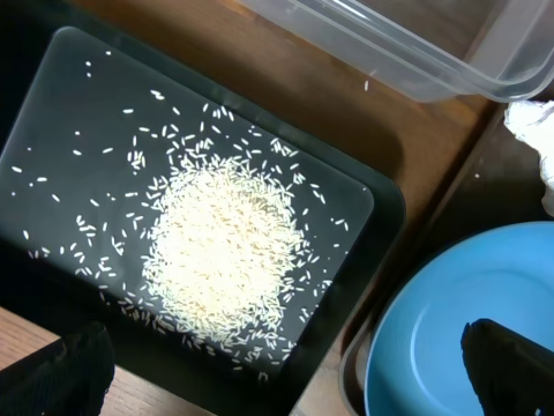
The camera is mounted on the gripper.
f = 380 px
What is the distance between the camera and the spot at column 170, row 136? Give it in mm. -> 259 mm
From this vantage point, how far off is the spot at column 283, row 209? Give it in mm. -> 262 mm
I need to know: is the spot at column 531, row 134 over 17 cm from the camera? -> Yes
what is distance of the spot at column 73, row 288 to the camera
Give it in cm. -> 27.5 cm
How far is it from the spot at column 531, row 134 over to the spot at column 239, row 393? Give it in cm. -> 26.6 cm
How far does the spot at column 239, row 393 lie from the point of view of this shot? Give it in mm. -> 269 mm
